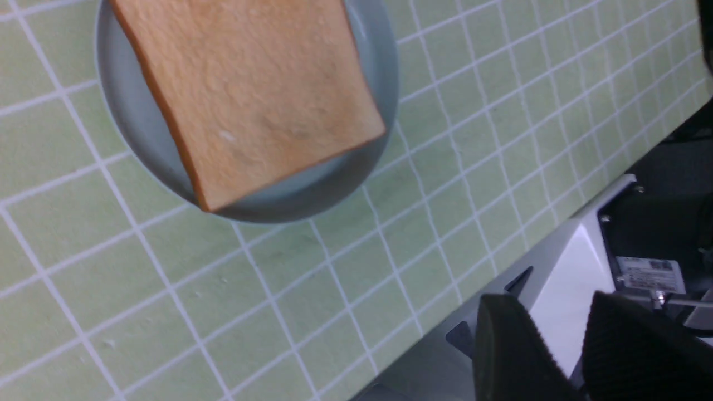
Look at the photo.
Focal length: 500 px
How far apart, point to point, are the top slice at pixel column 250, row 95 and the spot at pixel column 175, row 137 in centimeters? 4.4 centimetres
How far apart, point to point, are the spot at pixel column 43, row 185 and the spot at pixel column 530, row 84 in centimeters? 39.6 centimetres
How far apart, point to point, are the spot at pixel column 118, row 84 and the spot at pixel column 625, row 78 in centimeters? 52.8 centimetres
How far apart, point to point, are the spot at pixel column 10, row 379 and the spot at pixel column 235, row 126 in centimeters? 16.4 centimetres
For this photo, is the spot at pixel column 625, row 78 or the top slice at pixel column 250, row 95 closer to the camera? The top slice at pixel column 250, row 95
Which of the two, the spot at pixel column 43, row 185 or the spot at pixel column 530, row 84, is further from the camera? The spot at pixel column 530, row 84
Estimate the camera's range to the spot at pixel column 10, row 379. I need it in centimeters. 24.3 centimetres
Tell me the distance between the camera and the spot at pixel column 175, row 137. I need it in centimeters. 25.3 centimetres
